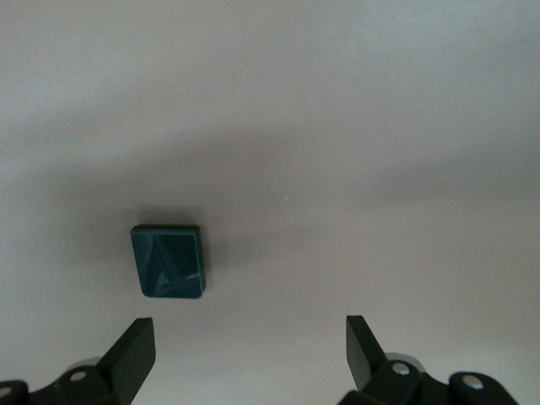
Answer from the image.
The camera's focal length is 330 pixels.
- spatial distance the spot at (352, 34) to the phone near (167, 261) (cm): 28.0
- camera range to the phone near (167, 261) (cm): 34.5
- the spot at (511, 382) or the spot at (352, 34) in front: spot at (352, 34)
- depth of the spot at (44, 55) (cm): 30.0
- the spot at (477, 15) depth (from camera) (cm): 25.9
